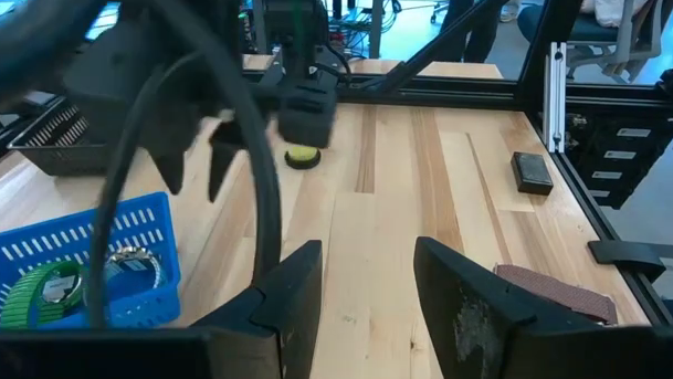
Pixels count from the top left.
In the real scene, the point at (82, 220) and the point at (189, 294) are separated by 11 cm, point to point.
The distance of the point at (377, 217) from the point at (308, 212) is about 7 cm.
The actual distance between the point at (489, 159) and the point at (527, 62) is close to 18 cm.
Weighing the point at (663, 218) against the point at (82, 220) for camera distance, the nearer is the point at (82, 220).
